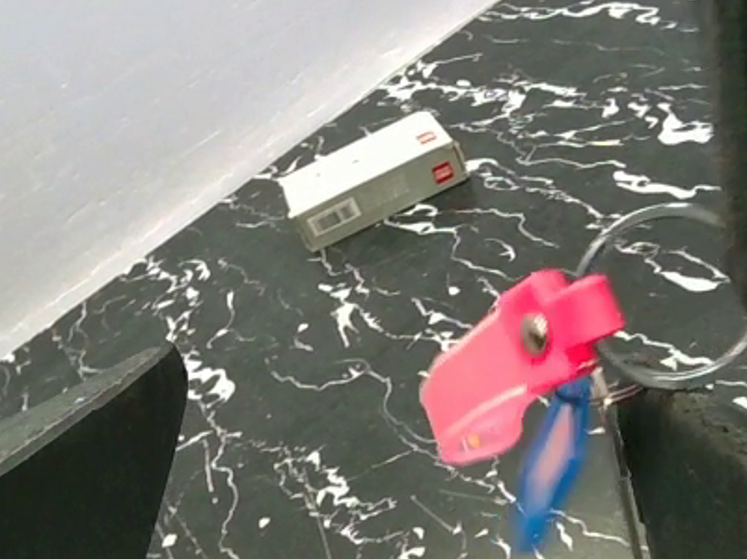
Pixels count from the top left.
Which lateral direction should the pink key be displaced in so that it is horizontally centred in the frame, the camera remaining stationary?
left

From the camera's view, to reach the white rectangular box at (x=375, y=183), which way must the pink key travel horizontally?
left

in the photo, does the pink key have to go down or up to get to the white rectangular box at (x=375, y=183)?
up

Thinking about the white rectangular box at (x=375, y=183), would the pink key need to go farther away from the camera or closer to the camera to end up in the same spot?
farther

